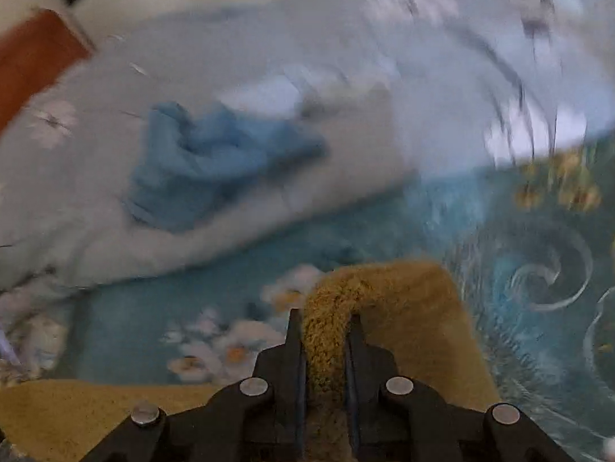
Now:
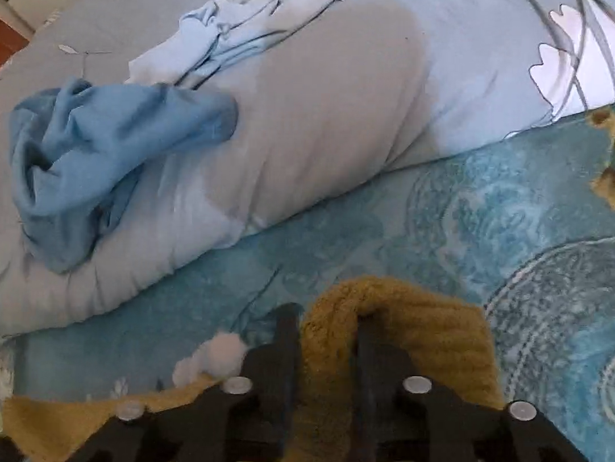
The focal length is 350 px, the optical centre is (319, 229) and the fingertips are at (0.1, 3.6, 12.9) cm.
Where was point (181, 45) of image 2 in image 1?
[278, 95]
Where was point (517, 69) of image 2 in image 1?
[477, 138]
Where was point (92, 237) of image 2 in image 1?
[211, 209]
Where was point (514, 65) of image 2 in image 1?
[476, 136]
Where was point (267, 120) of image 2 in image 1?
[345, 152]
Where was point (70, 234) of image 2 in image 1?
[196, 205]
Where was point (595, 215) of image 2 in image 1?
[511, 208]
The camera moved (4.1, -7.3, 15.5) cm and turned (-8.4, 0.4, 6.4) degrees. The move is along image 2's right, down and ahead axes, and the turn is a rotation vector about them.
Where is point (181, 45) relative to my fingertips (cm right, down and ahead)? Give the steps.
In image 1: (278, 95)
Lens distortion: too large to triangulate
Depth: about 25.3 cm
Right of the camera: about -11.9 cm
Down from the camera: about -15.8 cm
From the fingertips = (right, down, depth) - fingertips = (-11.9, -15.8, 25.3) - (0.1, 3.6, 12.9) = (-12.0, -19.4, 12.4) cm
If I closed now, would that point be between the fingertips? no
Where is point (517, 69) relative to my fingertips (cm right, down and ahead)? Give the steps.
In image 1: (477, 138)
Lens distortion: too large to triangulate
Depth: about 14.5 cm
Right of the camera: about 10.2 cm
Down from the camera: about -8.2 cm
From the fingertips = (right, down, depth) - fingertips = (10.2, -8.2, 14.5) - (0.1, 3.6, 12.9) = (10.1, -11.8, 1.6) cm
If I closed now, would that point be between the fingertips? no
